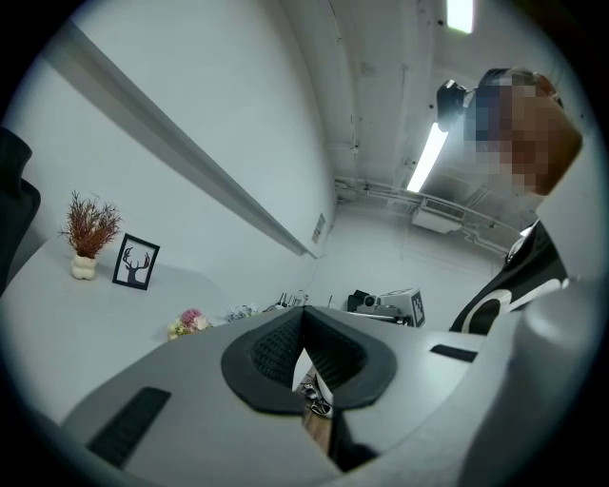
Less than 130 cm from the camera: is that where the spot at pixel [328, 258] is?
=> No.
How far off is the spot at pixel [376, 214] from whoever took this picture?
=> Depth: 321.2 cm.
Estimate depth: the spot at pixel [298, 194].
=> Maybe 169.9 cm.
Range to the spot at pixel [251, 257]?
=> 149.1 cm.
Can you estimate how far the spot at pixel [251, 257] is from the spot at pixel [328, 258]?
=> Somewhere around 200.8 cm.
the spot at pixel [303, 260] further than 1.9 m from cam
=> Yes.
